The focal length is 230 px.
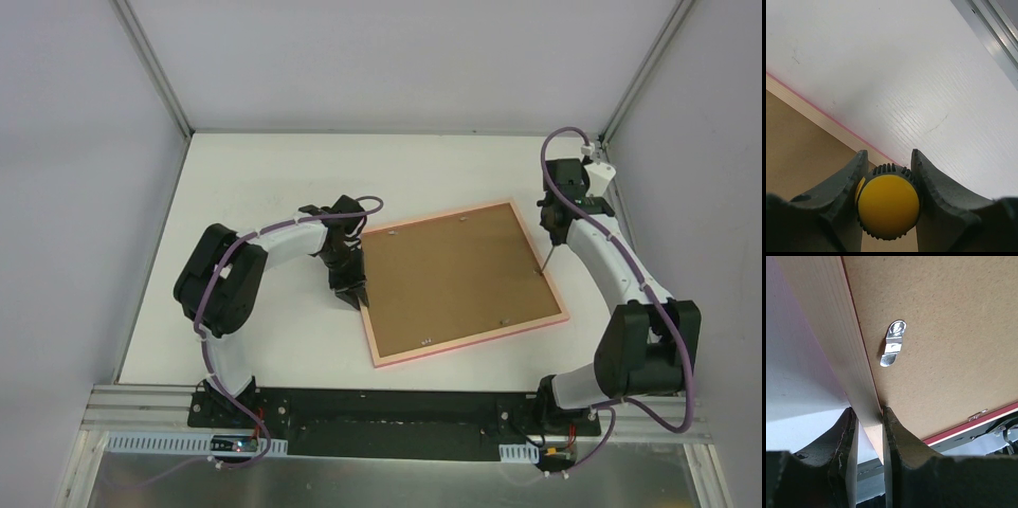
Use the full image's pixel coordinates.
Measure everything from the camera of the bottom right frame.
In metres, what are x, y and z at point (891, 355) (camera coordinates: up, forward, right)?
(0.014, 0.122, -0.001)

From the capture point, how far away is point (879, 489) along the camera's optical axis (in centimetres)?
59.9

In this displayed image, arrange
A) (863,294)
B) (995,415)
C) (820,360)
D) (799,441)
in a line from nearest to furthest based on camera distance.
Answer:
(863,294)
(820,360)
(799,441)
(995,415)

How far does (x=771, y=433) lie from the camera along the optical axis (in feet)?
0.50

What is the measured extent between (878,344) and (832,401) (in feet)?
0.20

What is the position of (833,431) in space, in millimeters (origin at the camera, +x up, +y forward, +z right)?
(-21, 95, -26)

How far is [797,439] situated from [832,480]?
5.87 inches

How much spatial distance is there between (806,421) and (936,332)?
109 millimetres

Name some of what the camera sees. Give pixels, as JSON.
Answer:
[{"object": "pale wooden rail", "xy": [826, 324]}]

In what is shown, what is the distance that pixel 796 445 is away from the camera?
18.2 cm

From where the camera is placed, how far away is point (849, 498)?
0.239ft

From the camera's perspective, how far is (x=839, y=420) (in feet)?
0.36

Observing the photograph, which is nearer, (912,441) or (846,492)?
(846,492)

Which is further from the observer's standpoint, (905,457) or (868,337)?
(868,337)

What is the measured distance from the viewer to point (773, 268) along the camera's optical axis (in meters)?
0.07

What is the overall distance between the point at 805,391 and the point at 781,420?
1.36 inches

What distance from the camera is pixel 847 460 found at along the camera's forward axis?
0.223 ft

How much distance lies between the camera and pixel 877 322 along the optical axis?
0.10 metres
